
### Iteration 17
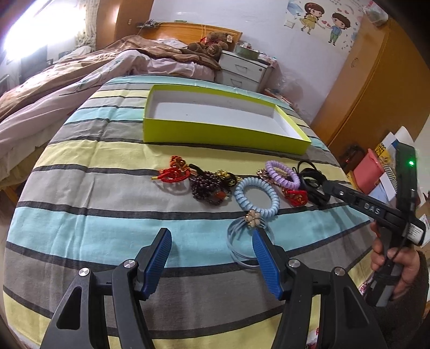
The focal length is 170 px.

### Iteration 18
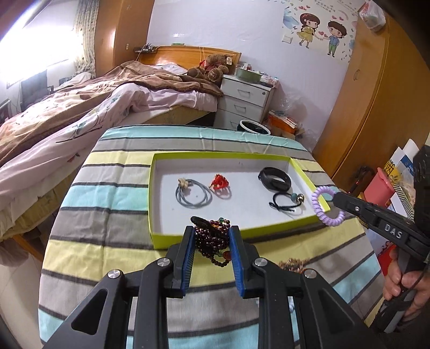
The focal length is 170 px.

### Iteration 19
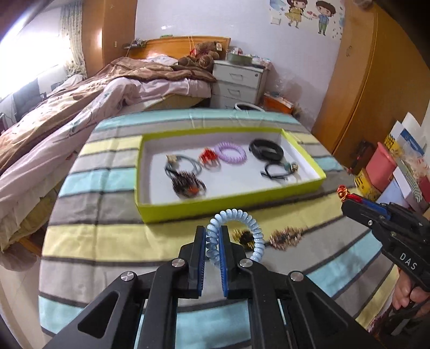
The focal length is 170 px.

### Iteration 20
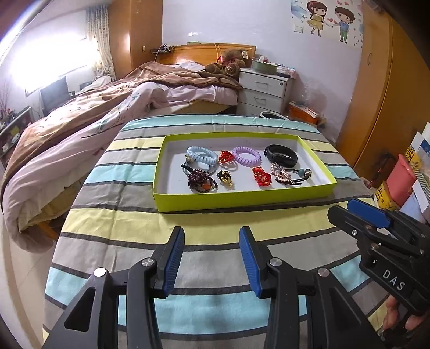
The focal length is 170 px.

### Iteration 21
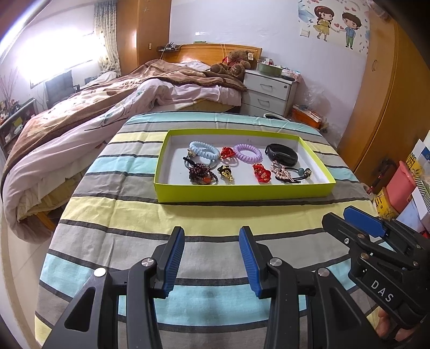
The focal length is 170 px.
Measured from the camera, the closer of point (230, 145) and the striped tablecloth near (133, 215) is the striped tablecloth near (133, 215).
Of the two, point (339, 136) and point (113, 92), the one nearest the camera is point (113, 92).
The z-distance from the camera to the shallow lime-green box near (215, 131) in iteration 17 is 20.2 cm.
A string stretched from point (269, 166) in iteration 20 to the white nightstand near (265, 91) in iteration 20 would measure 113.6 cm.
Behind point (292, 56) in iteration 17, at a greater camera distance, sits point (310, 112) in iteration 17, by 30.5 cm.
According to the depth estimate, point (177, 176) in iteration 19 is 20.5 cm from the camera.
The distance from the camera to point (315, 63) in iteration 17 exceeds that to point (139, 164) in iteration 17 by 87.1 cm.
